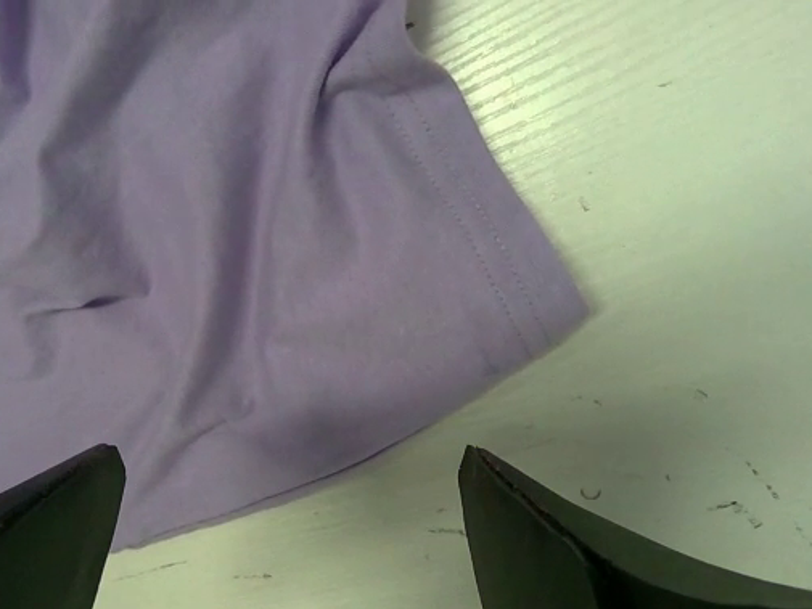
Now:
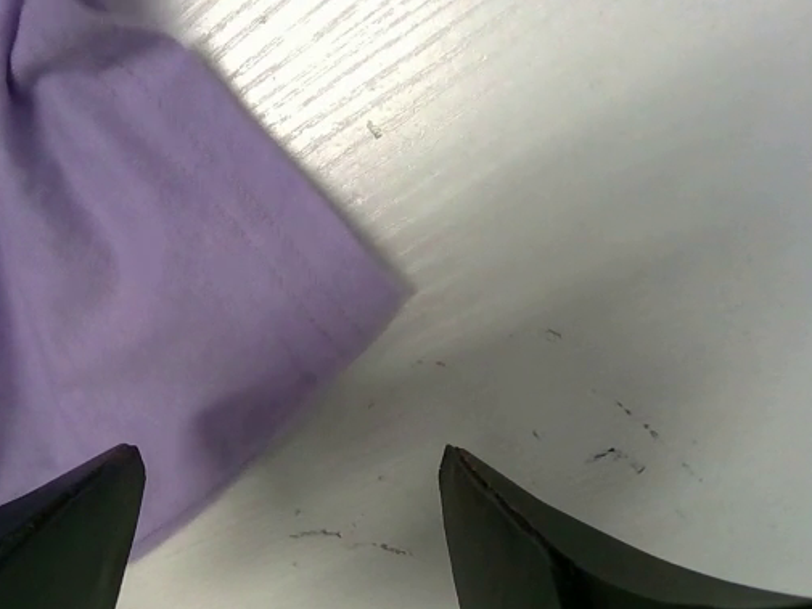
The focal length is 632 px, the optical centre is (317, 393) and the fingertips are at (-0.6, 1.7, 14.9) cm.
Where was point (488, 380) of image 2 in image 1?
[635, 422]
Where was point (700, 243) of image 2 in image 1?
out of view
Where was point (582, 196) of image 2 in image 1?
[750, 283]
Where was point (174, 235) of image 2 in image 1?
[415, 231]
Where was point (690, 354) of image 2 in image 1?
out of view
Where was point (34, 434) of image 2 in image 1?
[237, 375]
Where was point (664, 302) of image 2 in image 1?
[804, 385]
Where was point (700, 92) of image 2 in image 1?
out of view
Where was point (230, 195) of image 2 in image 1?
[467, 209]
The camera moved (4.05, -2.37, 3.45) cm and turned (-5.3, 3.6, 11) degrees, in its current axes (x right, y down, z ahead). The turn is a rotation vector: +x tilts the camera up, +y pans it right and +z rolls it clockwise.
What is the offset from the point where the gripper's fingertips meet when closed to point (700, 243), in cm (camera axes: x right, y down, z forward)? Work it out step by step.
Same point in image 1: out of view, so can't triangulate
Depth by eye ≈ 14.5 cm
Right of the camera = (x − centre x) × depth / focal length = (700 − 317) × 14.5 / 632 = 8.8 cm
Down from the camera = (y − centre y) × depth / focal length = (243 − 393) × 14.5 / 632 = -3.4 cm
From the fingertips = (right, down, depth) − fingertips = (8.8, -3.4, 14.5) − (-0.6, 1.7, 14.9) = (9.4, -5.1, -0.4) cm
Would the fingertips close on that exact spot? no
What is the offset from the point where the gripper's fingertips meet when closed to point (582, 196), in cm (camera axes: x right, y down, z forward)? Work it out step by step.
Same point in image 1: (750, 283)
Lens distortion: small
Corrected for the turn = (750, 283) rotated by (5.3, -3.6, -11) degrees = (671, 151)
Disparity in x = 671 − 582 = 89 px
Pixels from centre = 671 − 317 = 354 px
Depth = (focal length × move right − pixels from centre × move ahead) / disparity = (632 × 4.05 − 354 × 3.45) / 89 = (2559.6 − 1221.3) / 89 = 1338.3 / 89 = 15.0 cm
Right of the camera = (x − centre x) × depth / focal length = (582 − 317) × 15.0 / 632 = 6.3 cm
Down from the camera = (y − centre y) × depth / focal length = (196 − 393) × 15.0 / 632 = -4.7 cm
From the fingertips = (right, down, depth) − fingertips = (6.3, -4.7, 15.0) − (-0.6, 1.7, 14.9) = (6.9, -6.4, 0.1) cm
Would the fingertips close on that exact spot? no
